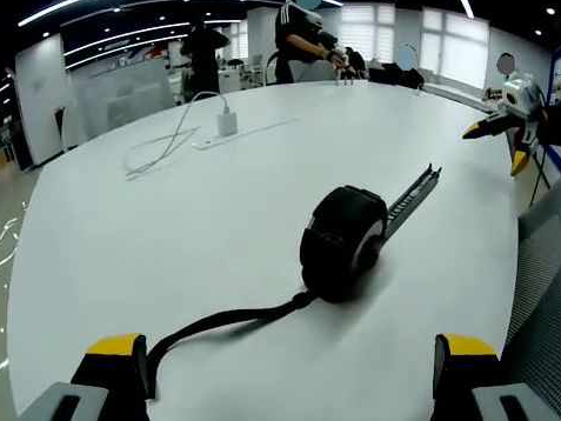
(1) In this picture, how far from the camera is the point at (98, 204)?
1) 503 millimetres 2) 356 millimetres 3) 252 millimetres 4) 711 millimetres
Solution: 2
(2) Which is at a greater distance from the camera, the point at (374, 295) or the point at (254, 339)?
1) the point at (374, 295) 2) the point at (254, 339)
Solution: 1
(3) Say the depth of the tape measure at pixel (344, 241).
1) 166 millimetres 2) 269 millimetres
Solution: 1
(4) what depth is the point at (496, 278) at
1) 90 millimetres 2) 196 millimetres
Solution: 2
